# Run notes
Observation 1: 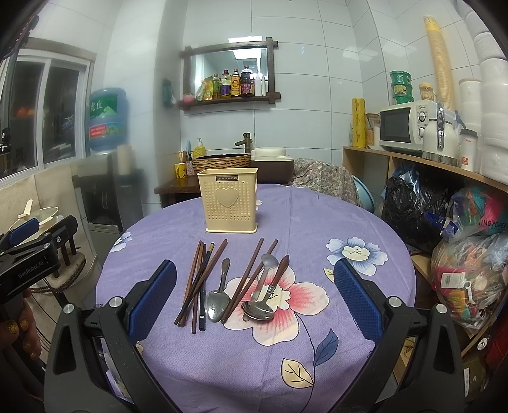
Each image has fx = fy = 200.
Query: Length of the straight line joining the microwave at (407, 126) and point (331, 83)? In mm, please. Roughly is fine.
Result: 793
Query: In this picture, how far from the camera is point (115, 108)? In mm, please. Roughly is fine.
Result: 826
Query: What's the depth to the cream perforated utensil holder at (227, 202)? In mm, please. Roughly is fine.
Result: 470
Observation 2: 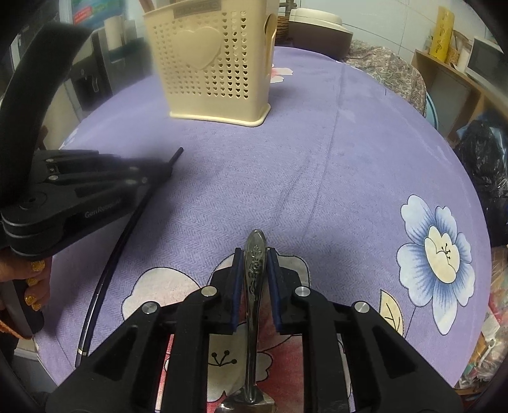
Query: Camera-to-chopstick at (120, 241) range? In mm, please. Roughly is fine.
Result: 132
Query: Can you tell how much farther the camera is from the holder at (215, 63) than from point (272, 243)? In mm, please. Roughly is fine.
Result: 22
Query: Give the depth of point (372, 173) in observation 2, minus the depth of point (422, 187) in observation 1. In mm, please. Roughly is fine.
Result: -418
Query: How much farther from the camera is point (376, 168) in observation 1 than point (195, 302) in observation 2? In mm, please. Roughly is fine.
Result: 1120
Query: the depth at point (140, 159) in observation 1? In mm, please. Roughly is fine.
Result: 1081
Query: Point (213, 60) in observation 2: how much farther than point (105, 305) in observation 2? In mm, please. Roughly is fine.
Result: 53
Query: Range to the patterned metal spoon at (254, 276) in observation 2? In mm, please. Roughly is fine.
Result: 116
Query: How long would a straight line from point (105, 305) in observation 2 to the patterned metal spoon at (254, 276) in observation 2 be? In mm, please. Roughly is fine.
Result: 119
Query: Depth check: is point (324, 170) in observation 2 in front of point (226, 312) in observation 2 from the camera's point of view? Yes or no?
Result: No
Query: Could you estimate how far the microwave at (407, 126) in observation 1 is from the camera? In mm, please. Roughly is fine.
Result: 690
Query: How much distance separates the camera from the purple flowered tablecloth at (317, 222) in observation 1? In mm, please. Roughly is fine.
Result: 532
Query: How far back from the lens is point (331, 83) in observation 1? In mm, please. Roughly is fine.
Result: 1222
